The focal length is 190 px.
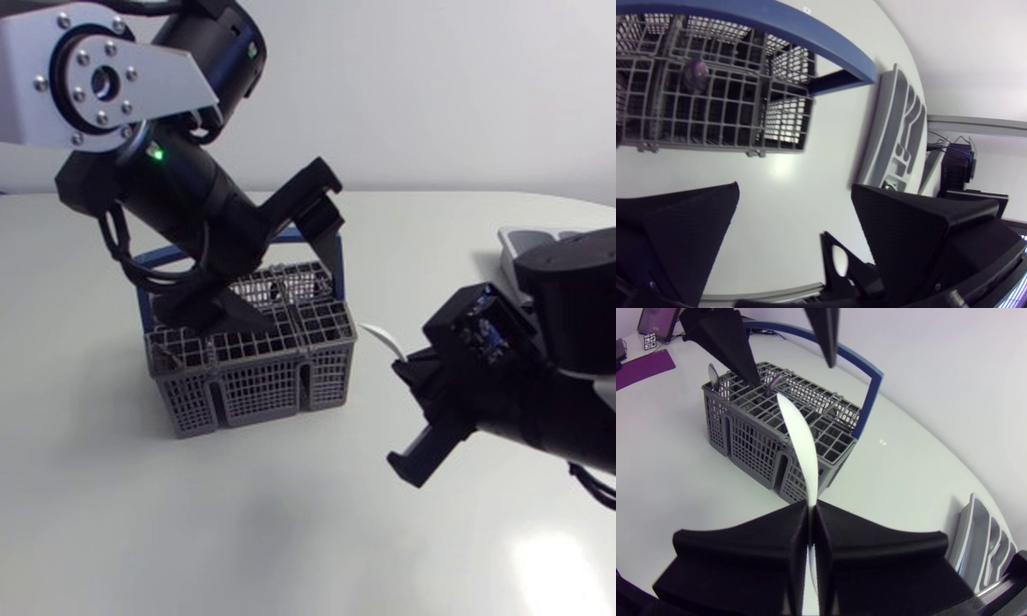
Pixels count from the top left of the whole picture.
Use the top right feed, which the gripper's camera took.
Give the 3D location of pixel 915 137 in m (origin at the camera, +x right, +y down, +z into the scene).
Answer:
(0.346, -0.055, 0.653)

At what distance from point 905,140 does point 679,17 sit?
658 millimetres

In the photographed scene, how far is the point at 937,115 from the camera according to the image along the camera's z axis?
0.814 meters

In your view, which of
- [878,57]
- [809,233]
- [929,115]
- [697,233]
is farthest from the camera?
[929,115]

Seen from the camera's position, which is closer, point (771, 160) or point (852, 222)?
point (771, 160)

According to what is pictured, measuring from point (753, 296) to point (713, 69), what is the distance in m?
0.428

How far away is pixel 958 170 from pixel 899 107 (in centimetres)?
91.5

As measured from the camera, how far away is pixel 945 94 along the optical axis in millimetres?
929

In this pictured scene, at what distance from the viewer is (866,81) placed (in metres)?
0.137

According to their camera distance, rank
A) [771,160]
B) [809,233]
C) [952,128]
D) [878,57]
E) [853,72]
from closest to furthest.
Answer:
[853,72], [771,160], [809,233], [878,57], [952,128]

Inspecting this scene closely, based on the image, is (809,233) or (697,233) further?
(809,233)

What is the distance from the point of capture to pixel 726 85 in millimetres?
142

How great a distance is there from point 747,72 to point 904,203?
0.521ft

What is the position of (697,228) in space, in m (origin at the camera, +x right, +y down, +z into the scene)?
(-0.046, 0.030, 0.059)

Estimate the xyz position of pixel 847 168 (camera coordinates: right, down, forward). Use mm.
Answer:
(59, 33, 451)

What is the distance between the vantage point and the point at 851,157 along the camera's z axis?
0.457 meters

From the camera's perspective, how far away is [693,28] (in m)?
0.115

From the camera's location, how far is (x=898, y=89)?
533mm

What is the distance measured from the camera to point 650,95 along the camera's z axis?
10.5 centimetres

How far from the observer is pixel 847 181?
0.458 m

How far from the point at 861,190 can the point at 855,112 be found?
36.8 centimetres

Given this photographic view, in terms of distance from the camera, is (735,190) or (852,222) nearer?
(735,190)

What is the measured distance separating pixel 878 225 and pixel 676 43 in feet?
0.636
